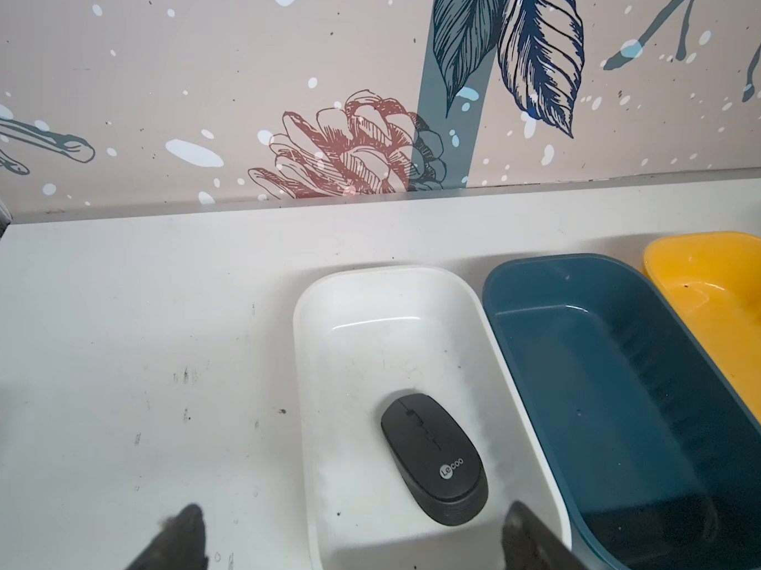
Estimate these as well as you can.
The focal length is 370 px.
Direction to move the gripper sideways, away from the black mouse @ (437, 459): left.
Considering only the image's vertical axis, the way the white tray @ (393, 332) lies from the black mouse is up.
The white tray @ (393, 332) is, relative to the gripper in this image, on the right.
